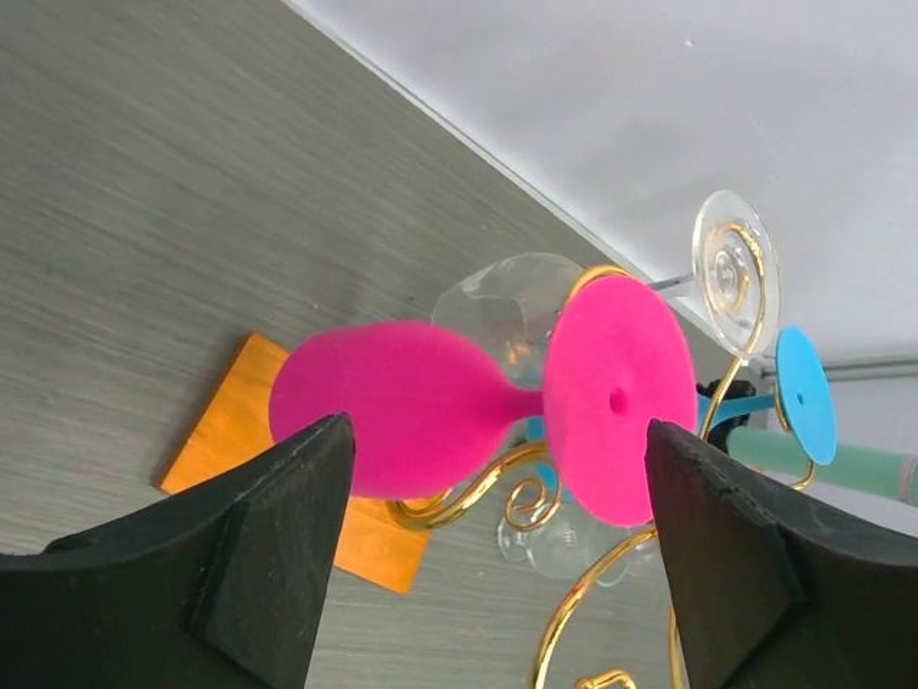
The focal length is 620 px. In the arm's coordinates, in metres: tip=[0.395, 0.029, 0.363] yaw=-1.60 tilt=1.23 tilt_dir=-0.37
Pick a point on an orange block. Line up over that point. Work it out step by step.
Orange block: pixel (379, 553)
Where the gripper would land: (128, 460)
Offset right in the image ≈ 0.179 m
Offset up in the image ≈ -0.068 m
Image right, in the arm's axes = (cos(yaw), sin(yaw)) = (cos(-1.60), sin(-1.60)) = (-0.029, -1.000)
Image up, in the arm's axes = (-sin(yaw), cos(yaw)) = (1.000, -0.029)
Move = offset right × image right + offset up × image up = 0.179 × (-0.029, -1.000) + (-0.068) × (1.000, -0.029) = (-0.073, -0.177) m
Target = tip + move = (0.395, 0.029) + (-0.073, -0.177) = (0.322, -0.148) m
Length of the move = √((-0.073)² + (-0.177)²) = 0.191 m
Lined up before moving (within 0.02 m)? 0.191 ≥ 0.02, so no
